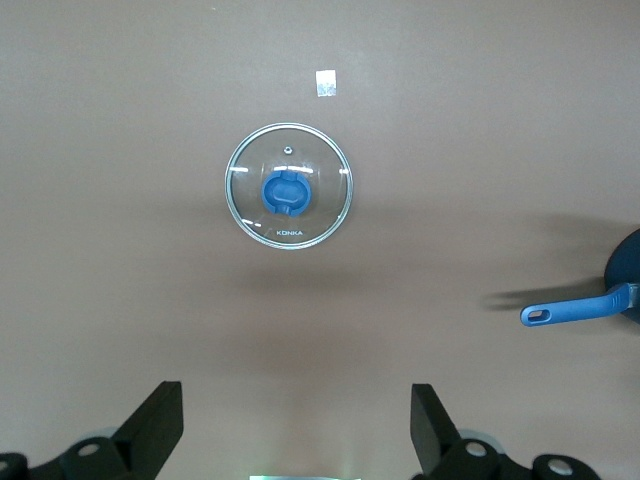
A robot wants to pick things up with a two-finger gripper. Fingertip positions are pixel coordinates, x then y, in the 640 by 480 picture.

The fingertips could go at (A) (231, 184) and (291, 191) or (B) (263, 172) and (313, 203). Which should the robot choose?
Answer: B

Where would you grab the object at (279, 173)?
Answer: [[257, 178], [316, 203]]

